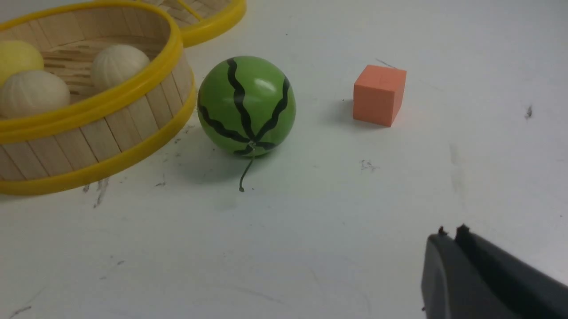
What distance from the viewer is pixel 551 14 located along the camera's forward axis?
1.460 feet

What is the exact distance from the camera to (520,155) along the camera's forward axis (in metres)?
0.306

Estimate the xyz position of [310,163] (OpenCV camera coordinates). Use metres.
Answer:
(0.015, -0.003, 0.324)

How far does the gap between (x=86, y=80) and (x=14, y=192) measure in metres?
0.125

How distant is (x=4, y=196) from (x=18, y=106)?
74mm

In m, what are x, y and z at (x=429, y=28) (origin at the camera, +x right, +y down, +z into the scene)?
(0.155, -0.157, 0.458)

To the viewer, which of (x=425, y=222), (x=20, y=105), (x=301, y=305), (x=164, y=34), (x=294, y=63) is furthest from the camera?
(x=294, y=63)

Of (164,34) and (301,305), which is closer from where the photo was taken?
(301,305)

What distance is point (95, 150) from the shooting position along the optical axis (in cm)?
31.6

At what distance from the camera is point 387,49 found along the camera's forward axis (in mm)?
436

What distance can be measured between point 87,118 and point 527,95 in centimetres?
36.2

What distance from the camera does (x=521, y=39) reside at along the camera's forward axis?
1.375 ft

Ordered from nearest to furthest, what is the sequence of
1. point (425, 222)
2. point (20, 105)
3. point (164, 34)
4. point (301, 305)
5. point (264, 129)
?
point (301, 305) < point (425, 222) < point (264, 129) < point (20, 105) < point (164, 34)

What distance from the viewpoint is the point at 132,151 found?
33.6 centimetres

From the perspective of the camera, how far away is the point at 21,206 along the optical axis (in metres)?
0.320

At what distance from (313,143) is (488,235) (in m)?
0.150

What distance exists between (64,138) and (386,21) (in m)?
0.366

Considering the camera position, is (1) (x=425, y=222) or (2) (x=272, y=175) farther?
(2) (x=272, y=175)

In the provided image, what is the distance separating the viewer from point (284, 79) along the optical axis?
30.3 centimetres

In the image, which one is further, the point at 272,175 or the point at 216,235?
the point at 272,175

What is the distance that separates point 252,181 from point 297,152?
46 mm

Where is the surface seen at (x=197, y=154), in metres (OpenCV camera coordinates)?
(-0.082, -0.010, 0.345)

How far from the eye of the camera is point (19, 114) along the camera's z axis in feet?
1.071
